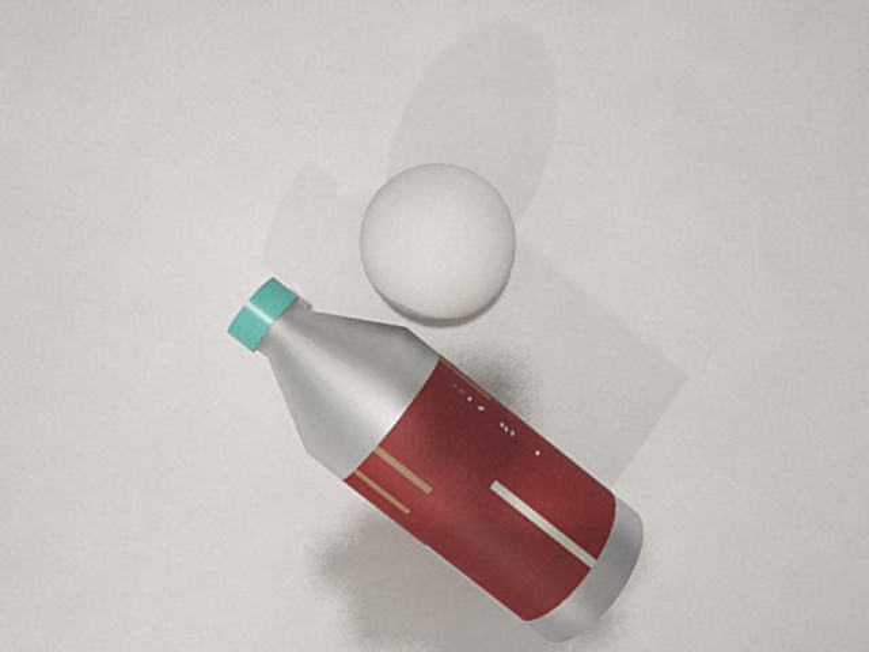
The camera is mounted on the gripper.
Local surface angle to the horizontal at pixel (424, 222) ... 16°
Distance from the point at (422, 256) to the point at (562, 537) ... 4.7 inches
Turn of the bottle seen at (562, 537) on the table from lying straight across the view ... 39°
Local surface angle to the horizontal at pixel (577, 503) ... 38°
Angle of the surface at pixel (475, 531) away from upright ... 68°
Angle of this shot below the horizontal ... 84°
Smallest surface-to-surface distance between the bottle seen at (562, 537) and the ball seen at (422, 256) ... 0.2 inches
